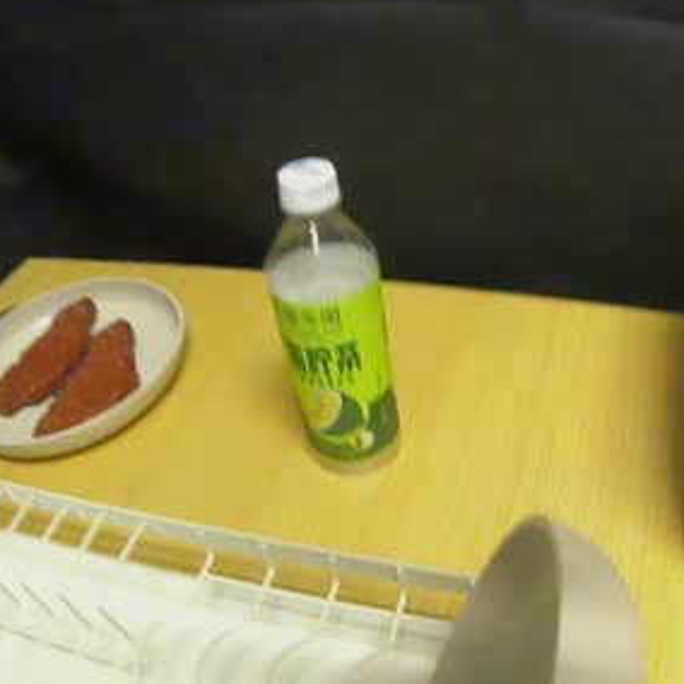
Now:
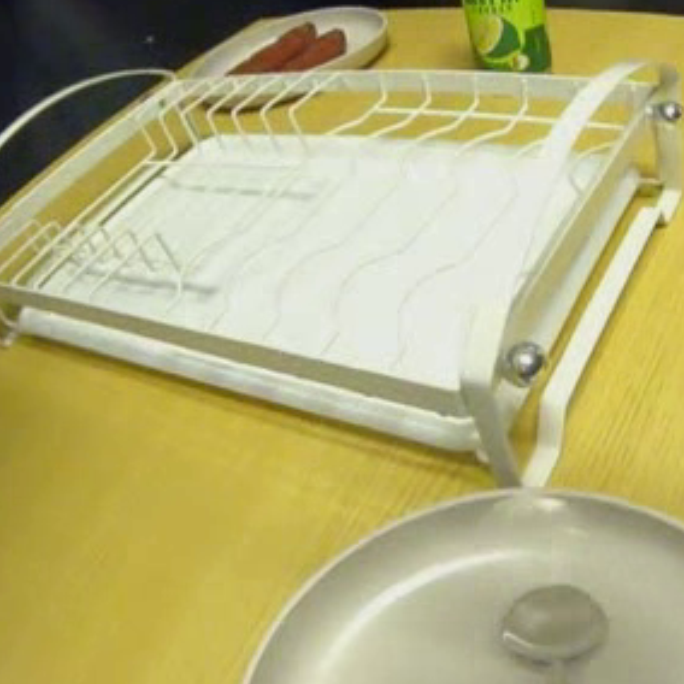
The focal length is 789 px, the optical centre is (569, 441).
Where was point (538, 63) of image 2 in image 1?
[385, 442]
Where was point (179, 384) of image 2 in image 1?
out of view
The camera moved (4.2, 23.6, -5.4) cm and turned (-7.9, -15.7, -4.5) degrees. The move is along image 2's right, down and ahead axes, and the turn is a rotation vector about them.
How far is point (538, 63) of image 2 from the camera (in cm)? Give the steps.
Same point in image 1: (385, 442)
Lens distortion: too large to triangulate
Depth ≈ 50.6 cm
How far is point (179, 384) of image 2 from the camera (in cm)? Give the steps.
Same point in image 1: out of view, so can't triangulate
Depth ≈ 36.7 cm
